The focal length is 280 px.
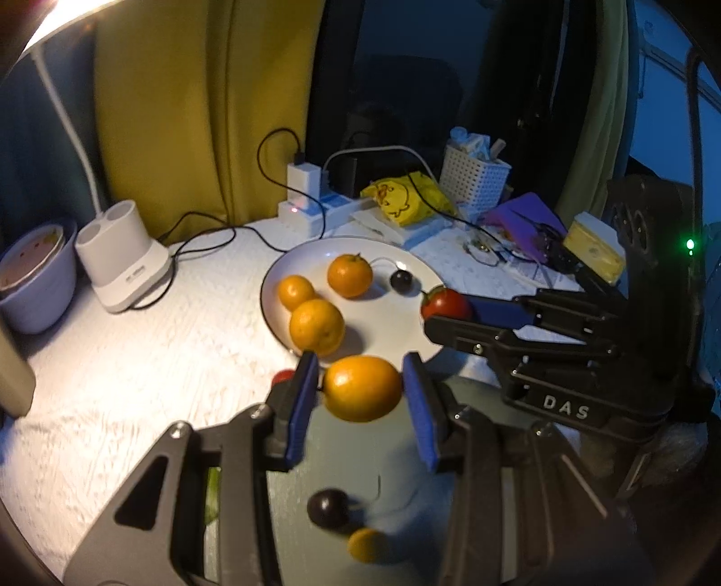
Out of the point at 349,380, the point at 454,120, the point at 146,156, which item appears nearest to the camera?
the point at 349,380

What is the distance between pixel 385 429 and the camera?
18.1 centimetres

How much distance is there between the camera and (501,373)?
10.5 centimetres

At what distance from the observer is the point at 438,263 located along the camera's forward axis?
1.150 ft

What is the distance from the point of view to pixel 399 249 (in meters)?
0.307

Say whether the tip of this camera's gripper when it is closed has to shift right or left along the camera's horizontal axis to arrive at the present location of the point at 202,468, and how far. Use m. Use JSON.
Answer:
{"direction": "left", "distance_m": 0.048}

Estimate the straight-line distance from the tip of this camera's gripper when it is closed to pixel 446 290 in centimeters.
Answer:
7.5

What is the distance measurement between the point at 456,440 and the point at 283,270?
0.229 m

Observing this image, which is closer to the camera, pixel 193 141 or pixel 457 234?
pixel 193 141

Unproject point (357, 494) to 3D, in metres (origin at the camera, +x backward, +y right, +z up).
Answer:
(-0.143, 0.000, -0.131)

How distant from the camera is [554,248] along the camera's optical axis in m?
0.366

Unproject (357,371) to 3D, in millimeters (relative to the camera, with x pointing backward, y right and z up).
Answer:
(-112, 0, -33)

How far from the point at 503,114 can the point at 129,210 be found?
3.715 feet

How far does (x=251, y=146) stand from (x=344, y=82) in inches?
7.57

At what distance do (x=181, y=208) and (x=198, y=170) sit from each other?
61 millimetres

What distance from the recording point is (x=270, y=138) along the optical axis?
0.964ft

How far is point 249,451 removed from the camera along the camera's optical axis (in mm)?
60

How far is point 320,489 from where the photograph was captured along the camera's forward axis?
14.3cm

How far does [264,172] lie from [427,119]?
46.0 centimetres

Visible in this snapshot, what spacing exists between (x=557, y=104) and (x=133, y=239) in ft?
3.912

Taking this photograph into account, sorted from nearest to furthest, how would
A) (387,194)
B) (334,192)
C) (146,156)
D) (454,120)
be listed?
1. (146,156)
2. (387,194)
3. (334,192)
4. (454,120)

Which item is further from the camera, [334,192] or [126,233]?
[334,192]

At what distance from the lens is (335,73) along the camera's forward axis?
32.6cm

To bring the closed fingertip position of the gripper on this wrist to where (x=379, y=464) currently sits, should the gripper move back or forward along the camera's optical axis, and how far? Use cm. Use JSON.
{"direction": "forward", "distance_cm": 3.1}

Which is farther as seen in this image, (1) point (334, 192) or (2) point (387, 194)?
(1) point (334, 192)

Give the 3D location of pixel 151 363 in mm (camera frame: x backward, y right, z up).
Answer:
(-183, -177, -62)

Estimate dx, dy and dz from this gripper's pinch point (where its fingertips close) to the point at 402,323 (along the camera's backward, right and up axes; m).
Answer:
(-0.128, 0.042, 0.005)
